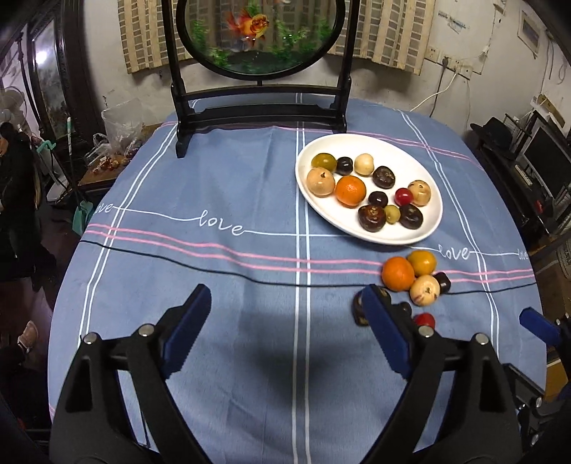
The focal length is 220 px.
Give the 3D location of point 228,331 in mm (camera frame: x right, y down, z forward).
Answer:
(-62, 115, 217)

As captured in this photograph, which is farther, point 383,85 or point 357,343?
point 383,85

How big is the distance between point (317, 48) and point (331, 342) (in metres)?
0.473

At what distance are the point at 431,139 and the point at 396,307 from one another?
558 mm

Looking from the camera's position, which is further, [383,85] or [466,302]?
[383,85]

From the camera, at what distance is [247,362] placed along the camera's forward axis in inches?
7.80

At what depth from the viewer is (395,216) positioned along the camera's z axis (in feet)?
0.952

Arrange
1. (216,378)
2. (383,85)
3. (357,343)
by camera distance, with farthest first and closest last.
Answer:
(383,85), (357,343), (216,378)

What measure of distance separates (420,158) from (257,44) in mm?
407

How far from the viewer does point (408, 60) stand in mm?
638

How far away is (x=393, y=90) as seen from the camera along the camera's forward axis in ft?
2.864

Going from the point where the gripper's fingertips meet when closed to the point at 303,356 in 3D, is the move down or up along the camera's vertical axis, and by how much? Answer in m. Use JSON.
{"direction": "down", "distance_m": 0.106}

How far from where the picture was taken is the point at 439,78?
73.3 cm

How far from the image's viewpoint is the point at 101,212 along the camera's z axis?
11.46 inches

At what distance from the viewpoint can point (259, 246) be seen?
0.933ft

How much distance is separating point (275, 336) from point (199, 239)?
0.525 feet

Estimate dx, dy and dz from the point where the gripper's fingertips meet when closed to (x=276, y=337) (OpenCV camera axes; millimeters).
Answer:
(-9, 87, 88)

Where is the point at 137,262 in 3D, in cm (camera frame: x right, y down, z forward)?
(-20.6, 5.1, 25.4)

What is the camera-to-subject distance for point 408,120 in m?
0.498

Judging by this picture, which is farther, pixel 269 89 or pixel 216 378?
pixel 269 89

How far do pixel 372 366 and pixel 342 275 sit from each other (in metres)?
0.121

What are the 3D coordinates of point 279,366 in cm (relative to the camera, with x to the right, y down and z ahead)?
(-0.6, 14.9, 19.8)

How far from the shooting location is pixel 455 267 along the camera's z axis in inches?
10.34

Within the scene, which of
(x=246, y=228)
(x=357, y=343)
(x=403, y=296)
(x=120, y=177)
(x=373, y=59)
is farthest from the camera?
(x=373, y=59)

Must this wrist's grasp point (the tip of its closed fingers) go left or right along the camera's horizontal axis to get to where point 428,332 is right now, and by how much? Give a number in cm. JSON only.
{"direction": "right", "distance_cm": 5.8}

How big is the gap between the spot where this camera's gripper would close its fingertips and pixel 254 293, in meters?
0.127

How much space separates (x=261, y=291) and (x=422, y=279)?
0.664 feet
